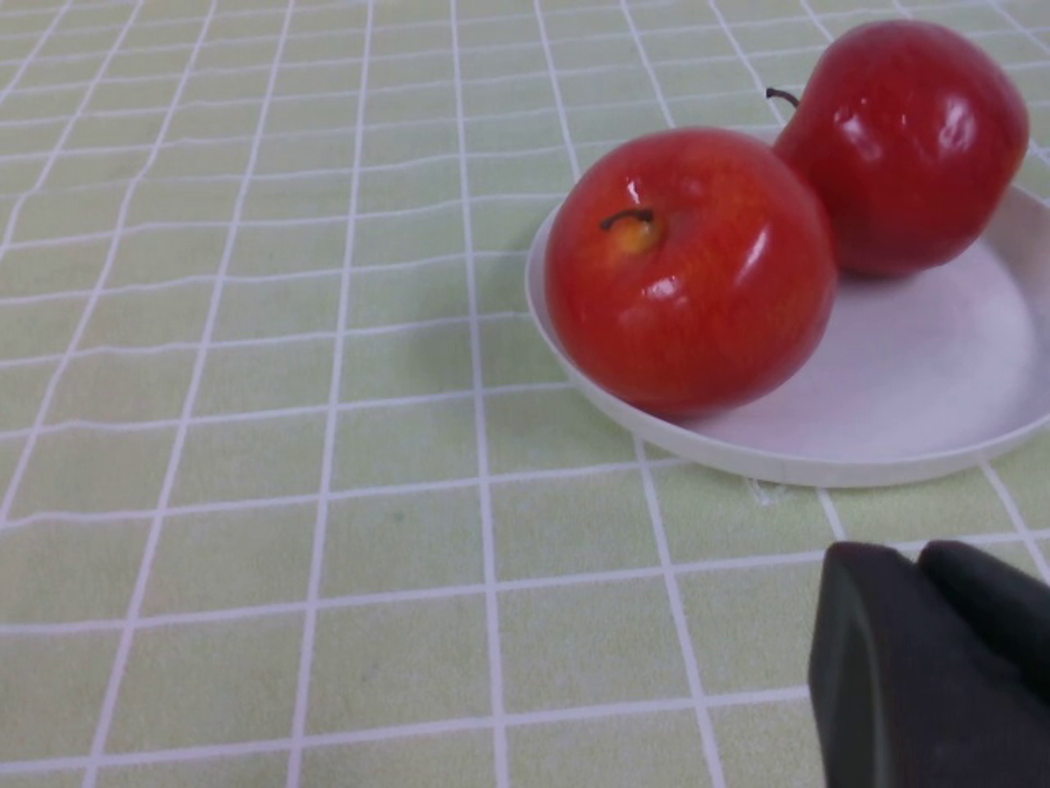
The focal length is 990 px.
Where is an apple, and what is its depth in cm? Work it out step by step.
Position in the image: (691, 270)
Opposite edges: (549, 303), (830, 238)
Apparent size = √((830 − 549)² + (303 − 238)²) = 288 px
Real size ≈ 8.0 cm
Depth = focal length × real size ÷ apparent size = 990 × 8.0 ÷ 288 = 27.5 cm
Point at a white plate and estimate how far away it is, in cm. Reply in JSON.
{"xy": [924, 381], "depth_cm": 31.6}
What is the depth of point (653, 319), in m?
0.268
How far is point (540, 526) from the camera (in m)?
0.286
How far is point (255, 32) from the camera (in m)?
0.581
